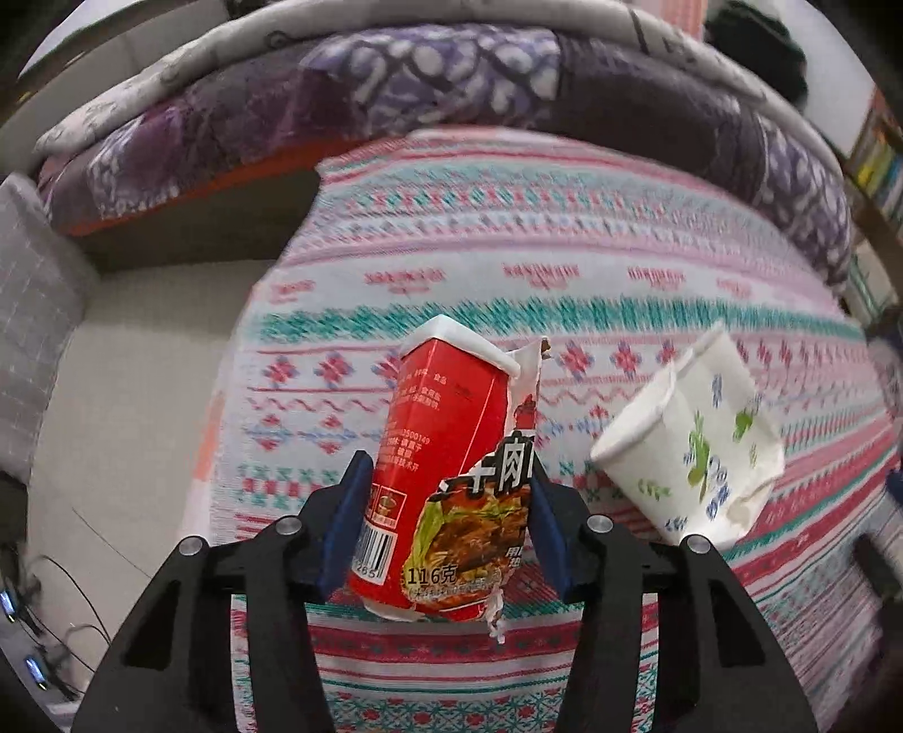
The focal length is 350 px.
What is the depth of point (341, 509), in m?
0.083
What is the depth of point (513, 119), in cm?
26.0
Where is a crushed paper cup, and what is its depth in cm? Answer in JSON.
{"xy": [694, 449], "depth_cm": 10.8}
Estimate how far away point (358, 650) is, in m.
0.105
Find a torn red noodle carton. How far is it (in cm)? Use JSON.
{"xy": [440, 546], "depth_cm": 9.0}
